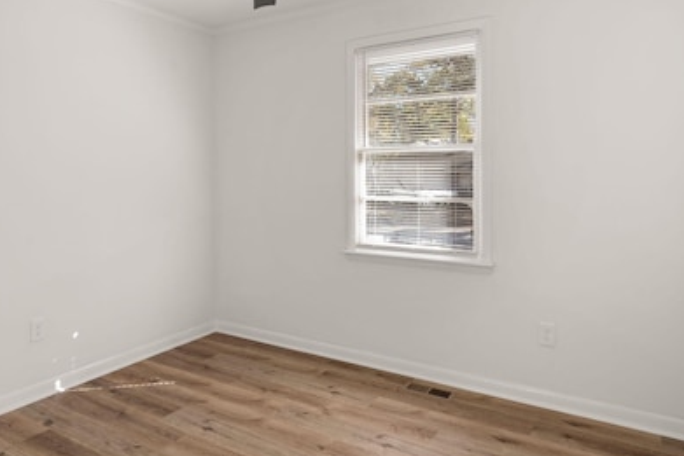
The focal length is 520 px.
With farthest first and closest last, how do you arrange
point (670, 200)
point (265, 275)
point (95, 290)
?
point (265, 275), point (95, 290), point (670, 200)

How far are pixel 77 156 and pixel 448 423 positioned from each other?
269 centimetres

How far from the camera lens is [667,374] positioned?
2852mm

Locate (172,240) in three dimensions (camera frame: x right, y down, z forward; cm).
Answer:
(-131, 9, 389)

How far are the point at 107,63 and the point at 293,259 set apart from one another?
6.27 feet

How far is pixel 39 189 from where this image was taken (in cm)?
293

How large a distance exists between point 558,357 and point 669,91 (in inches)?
59.2

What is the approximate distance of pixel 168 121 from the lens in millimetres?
3771

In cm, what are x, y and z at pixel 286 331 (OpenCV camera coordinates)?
(-44, 78, 401)

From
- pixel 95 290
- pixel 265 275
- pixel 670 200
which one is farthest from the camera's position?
pixel 265 275

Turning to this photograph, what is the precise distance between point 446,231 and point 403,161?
0.54 m

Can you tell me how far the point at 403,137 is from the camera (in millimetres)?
3504

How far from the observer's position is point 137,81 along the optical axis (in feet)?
11.5

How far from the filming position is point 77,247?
3.19 metres

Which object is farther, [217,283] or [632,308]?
[217,283]

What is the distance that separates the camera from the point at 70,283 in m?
3.16

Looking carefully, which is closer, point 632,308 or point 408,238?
point 632,308

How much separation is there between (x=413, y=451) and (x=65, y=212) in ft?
7.88

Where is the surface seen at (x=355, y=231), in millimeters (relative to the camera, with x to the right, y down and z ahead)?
(83, 15, 3685)

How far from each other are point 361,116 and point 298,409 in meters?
1.93

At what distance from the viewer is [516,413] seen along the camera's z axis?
3064 mm

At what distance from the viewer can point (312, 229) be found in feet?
12.6
